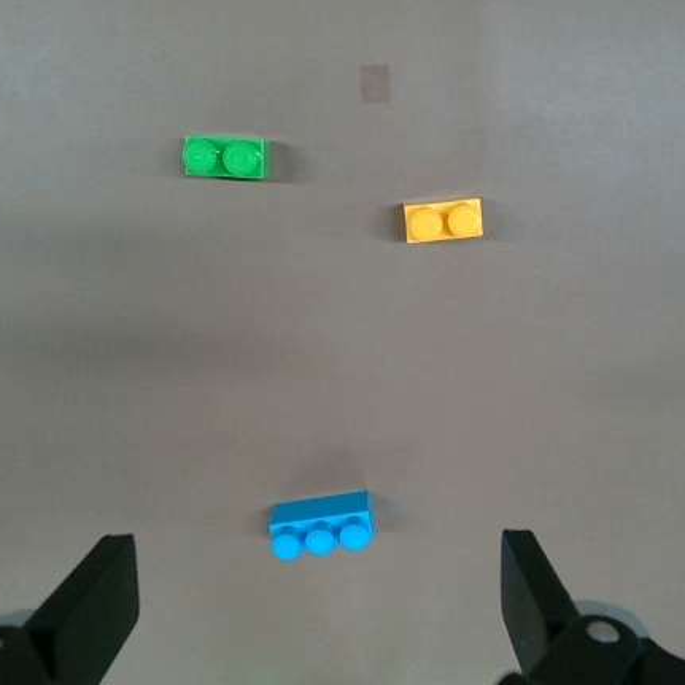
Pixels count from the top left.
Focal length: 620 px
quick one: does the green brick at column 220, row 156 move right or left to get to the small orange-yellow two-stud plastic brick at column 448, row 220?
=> right
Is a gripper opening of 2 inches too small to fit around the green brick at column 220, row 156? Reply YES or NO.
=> NO
